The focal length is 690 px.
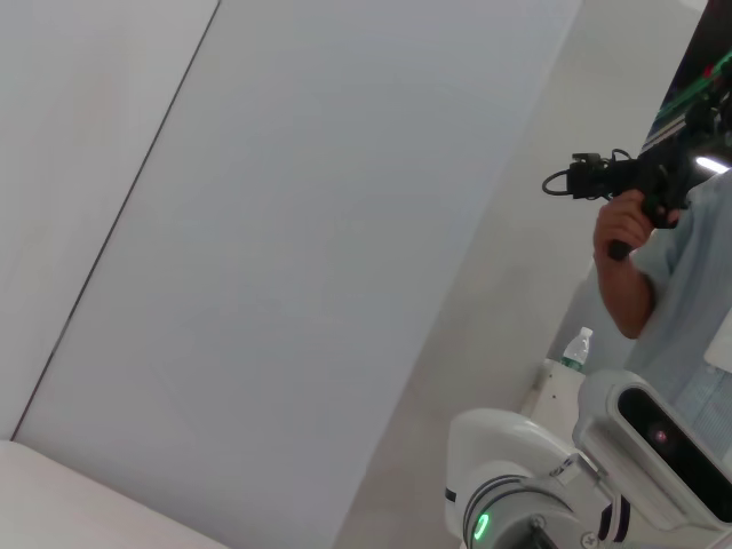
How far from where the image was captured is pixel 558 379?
1.706 m

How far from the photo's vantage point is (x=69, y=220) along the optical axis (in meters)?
0.693

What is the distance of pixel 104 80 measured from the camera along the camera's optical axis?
64.7cm

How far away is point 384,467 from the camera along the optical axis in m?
1.741

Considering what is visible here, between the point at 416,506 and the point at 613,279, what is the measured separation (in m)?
0.910

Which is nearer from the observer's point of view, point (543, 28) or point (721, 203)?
point (543, 28)

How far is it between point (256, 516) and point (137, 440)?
15.9 cm

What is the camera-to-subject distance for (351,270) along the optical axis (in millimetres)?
811

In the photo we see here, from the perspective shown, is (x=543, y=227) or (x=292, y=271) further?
(x=543, y=227)

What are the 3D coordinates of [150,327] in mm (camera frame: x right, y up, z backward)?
(-234, -55, -786)

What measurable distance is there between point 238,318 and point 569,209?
122.5 centimetres

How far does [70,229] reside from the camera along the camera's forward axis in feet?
2.306

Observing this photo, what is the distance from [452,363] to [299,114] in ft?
3.532

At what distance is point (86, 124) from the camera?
64.9 cm

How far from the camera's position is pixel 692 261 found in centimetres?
103.4

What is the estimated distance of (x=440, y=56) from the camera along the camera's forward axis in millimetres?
825

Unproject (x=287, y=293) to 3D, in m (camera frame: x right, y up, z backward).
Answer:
(-0.082, -0.017, -0.803)

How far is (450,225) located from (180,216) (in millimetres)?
313

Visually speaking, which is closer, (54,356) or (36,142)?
(36,142)

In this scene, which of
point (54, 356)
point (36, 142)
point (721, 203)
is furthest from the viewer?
point (721, 203)

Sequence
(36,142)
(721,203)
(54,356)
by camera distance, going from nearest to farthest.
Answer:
(36,142)
(54,356)
(721,203)

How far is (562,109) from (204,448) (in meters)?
1.374

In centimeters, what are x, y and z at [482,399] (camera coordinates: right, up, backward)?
(31.2, -30.7, -176.2)
